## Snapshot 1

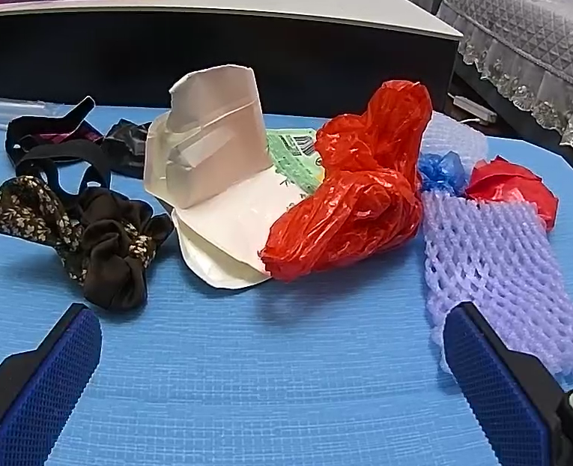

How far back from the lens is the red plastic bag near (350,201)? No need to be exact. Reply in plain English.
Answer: Roughly 23 centimetres.
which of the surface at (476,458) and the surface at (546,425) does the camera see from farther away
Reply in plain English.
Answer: The surface at (476,458), it's more distant.
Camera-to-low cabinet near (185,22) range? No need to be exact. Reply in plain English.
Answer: Roughly 37 centimetres from the viewpoint.
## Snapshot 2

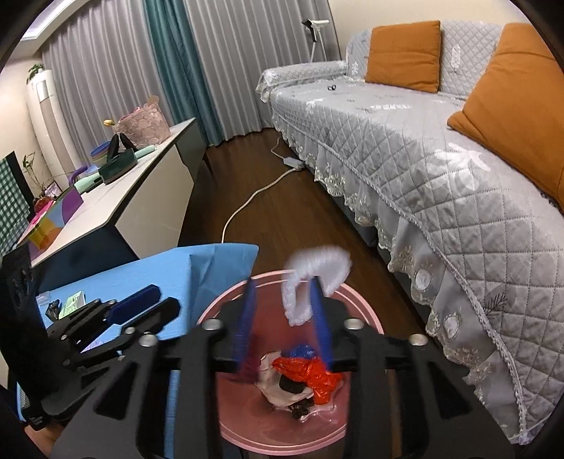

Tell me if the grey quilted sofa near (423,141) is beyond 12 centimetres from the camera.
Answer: yes
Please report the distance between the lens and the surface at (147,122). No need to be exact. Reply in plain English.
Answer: It's about 66 centimetres away.
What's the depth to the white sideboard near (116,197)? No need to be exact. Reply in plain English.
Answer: Roughly 37 centimetres.
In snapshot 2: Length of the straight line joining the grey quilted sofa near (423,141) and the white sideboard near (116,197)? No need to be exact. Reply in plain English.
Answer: Around 60 centimetres.
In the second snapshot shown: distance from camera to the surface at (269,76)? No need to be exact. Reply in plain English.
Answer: Around 124 centimetres.
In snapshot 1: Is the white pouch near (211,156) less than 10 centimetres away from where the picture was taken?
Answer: no
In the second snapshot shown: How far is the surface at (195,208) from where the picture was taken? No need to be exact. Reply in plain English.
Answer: About 108 centimetres.
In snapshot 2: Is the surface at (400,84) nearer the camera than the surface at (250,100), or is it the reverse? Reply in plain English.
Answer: The surface at (400,84) is the nearer one.
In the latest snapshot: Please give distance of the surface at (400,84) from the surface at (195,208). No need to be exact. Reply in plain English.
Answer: That's roughly 121 centimetres.
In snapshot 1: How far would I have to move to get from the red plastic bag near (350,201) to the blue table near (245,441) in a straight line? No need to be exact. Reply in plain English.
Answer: Roughly 12 centimetres.
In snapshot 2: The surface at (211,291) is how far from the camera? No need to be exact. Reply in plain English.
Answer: The depth is 34 centimetres.
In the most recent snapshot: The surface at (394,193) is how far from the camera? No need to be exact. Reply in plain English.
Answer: It's about 35 centimetres away.
